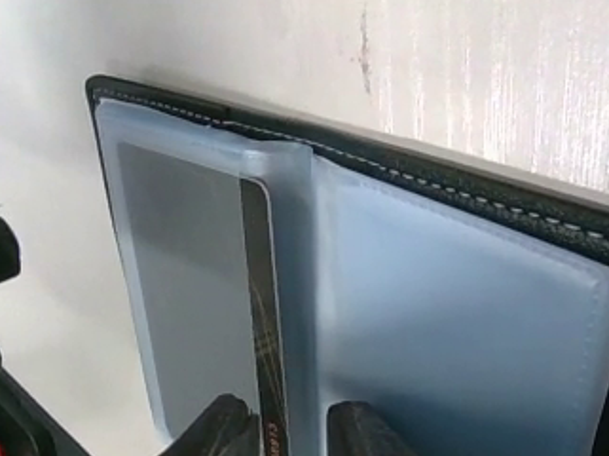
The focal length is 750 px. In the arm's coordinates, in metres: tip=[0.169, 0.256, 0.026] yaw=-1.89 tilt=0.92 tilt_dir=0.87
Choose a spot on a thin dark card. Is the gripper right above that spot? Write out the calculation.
Thin dark card: pixel (257, 208)
Going straight down, the gripper lands at: (355, 377)
Gap right in the picture ≈ -0.016 m
Gap up in the picture ≈ 0.038 m
Picture right, in the arm's axes = (cos(yaw), sin(yaw)) = (cos(-1.89), sin(-1.89)) = (-0.314, -0.949)
Picture up, in the arm's axes = (-sin(yaw), cos(yaw)) = (0.949, -0.314)
Move = gap right × picture right + gap up × picture up = -0.016 × (-0.314, -0.949) + 0.038 × (0.949, -0.314) = (0.041, 0.003) m
New position = tip + move = (0.169, 0.256) + (0.041, 0.003) = (0.210, 0.259) m
Distance to move = √(0.041² + 0.003²) = 0.041 m
Lined up (within 0.02 m)? 0.041 ≥ 0.02, so no
